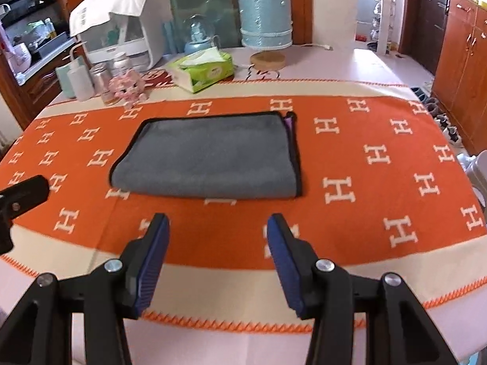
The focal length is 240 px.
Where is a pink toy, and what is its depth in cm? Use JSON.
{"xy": [128, 86], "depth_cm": 54.2}
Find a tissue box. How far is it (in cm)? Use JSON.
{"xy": [193, 79], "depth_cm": 54.0}
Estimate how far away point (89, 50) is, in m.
0.677
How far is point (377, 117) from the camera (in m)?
0.421
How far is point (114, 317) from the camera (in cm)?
5.5
